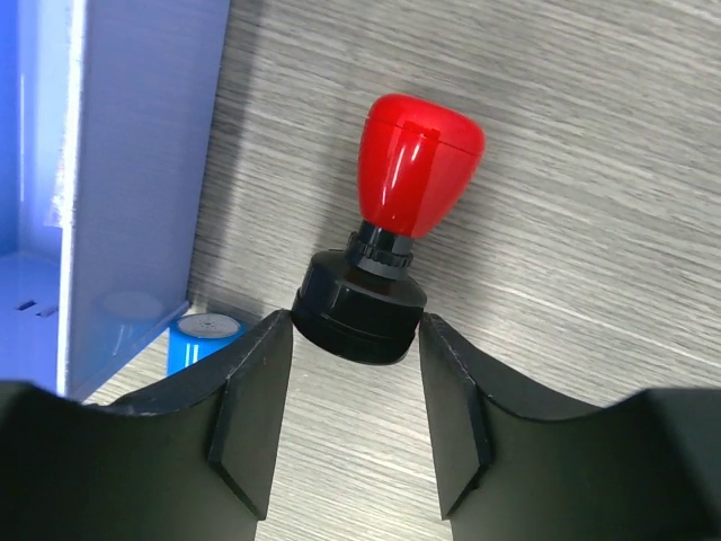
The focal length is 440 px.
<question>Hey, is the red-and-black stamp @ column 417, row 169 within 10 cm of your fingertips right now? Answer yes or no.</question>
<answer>yes</answer>
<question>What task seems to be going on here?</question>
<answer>The gripper seems to be picking up or putting down a stamp-like object beside a bin.</answer>
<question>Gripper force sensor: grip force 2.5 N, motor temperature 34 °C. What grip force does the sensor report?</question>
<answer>2.5 N</answer>
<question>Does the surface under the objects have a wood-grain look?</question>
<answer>Yes, it does.</answer>
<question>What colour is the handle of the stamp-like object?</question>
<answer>The handle is red.</answer>
